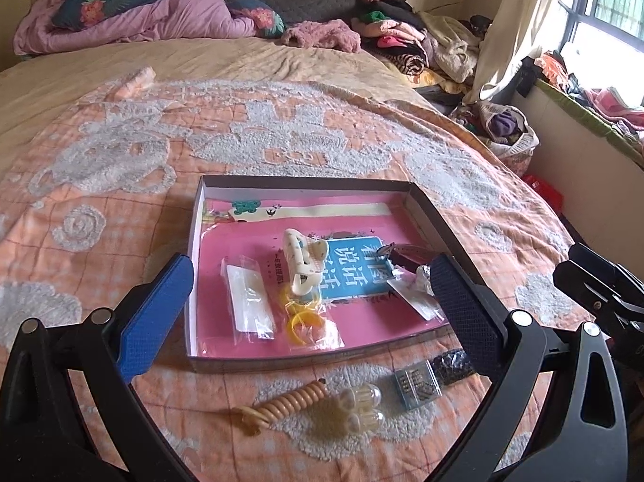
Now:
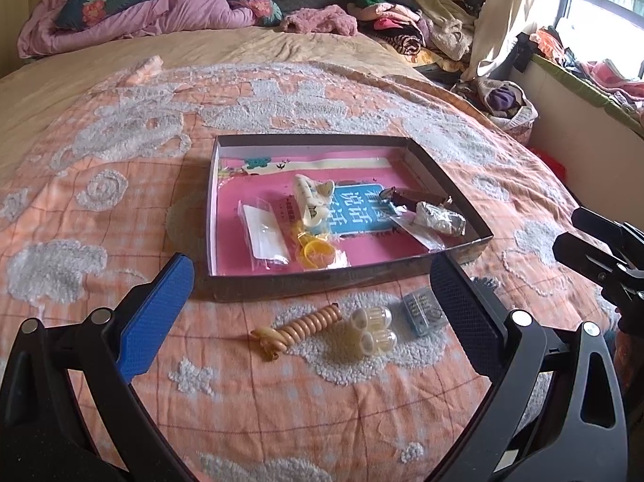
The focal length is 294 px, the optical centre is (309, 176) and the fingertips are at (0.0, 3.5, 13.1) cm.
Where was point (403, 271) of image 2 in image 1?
[396, 344]
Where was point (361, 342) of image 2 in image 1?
[347, 423]
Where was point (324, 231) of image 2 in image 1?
[314, 298]
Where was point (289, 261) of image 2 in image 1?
[275, 334]
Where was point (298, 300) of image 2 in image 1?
[283, 374]
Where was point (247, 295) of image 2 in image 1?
[229, 366]
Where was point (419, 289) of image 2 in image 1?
[413, 363]
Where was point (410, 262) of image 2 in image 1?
[405, 339]
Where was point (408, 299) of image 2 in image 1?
[400, 374]
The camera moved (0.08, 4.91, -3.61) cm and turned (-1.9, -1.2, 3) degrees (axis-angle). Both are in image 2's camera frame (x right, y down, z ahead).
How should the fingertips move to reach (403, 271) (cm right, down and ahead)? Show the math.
In image 1: (396, 344)
Lens distortion: too large to triangulate
Depth by eye: about 26.5 cm
Right of the camera: about 9.1 cm
Down from the camera: about 9.3 cm
From the fingertips = (right, down, depth) - fingertips = (9.1, 9.3, 26.5) - (0.0, 3.5, 13.1) = (9.1, 5.8, 13.4) cm
If I closed now, would that point be between the fingertips? no
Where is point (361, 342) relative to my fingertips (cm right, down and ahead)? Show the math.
In image 1: (347, 423)
Lens distortion: too large to triangulate
Depth by eye: about 20.4 cm
Right of the camera: about 4.2 cm
Down from the camera: about 13.2 cm
From the fingertips = (right, down, depth) - fingertips = (4.2, 13.2, 20.4) - (0.0, 3.5, 13.1) = (4.2, 9.7, 7.3) cm
If I closed now, would that point be between the fingertips? no
